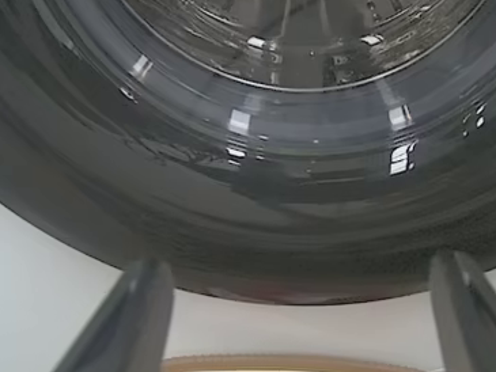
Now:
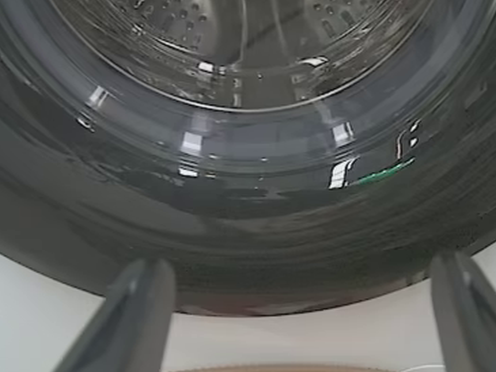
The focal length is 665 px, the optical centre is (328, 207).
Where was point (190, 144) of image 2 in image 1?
[238, 122]
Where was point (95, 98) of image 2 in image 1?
[139, 68]
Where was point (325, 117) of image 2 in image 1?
[386, 97]
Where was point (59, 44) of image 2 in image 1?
[103, 8]
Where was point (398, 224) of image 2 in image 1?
[445, 220]
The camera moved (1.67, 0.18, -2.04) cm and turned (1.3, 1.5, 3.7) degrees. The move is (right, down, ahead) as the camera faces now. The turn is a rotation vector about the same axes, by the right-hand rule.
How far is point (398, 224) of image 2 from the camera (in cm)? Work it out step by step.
In image 1: (445, 220)
Lens distortion: small
Corrected for the turn = (445, 220) rotated by (-1.3, -1.5, -3.7) degrees = (428, 228)
Parallax in x = 428 − 398 = 30 px
Pixels from centre = 428 − 328 = 100 px
Depth = (focal length × move right − pixels from centre × move ahead) / parallax = (665 × 1.67 − 100 × (-2.04)) / 30 = (1110.55 − (-204)) / 30 = 1314.55 / 30 = 43.8 cm
